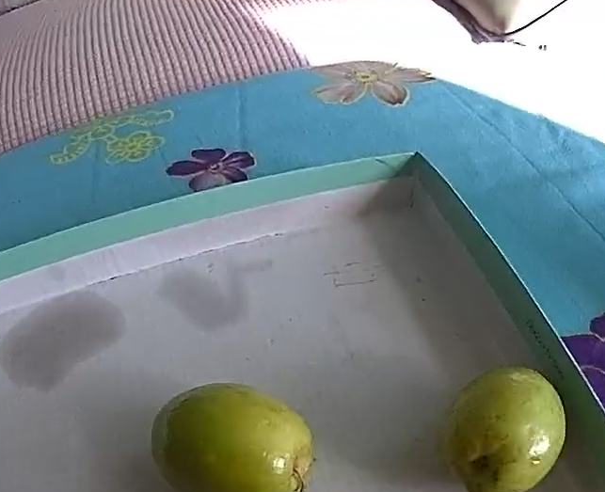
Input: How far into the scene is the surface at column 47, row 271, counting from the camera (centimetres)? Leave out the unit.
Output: 24.3
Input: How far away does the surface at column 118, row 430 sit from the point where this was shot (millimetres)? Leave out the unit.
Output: 195
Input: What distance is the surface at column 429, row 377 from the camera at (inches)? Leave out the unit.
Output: 8.0
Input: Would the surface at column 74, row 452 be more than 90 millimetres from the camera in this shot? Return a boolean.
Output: True
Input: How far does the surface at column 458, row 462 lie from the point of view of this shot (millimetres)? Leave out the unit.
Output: 153
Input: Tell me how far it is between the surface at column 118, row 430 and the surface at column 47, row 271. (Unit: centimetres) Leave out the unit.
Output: 8.9
